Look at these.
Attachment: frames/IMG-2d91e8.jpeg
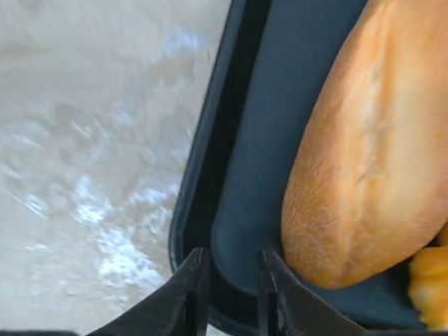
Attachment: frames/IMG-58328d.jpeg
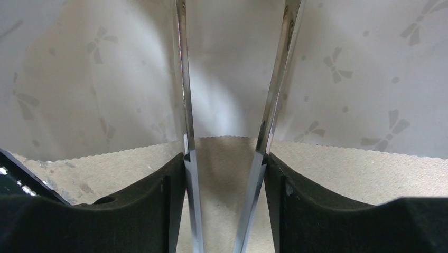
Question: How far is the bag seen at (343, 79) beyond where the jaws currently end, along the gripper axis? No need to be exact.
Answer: 21 mm

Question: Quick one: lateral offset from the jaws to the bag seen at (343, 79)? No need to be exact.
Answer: 66 mm to the right

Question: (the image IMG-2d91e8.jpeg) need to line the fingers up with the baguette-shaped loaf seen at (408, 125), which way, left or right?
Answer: Right

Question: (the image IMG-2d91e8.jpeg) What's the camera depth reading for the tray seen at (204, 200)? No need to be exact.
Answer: 195 mm

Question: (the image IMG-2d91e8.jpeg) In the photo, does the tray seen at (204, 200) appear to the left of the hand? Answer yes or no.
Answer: Yes

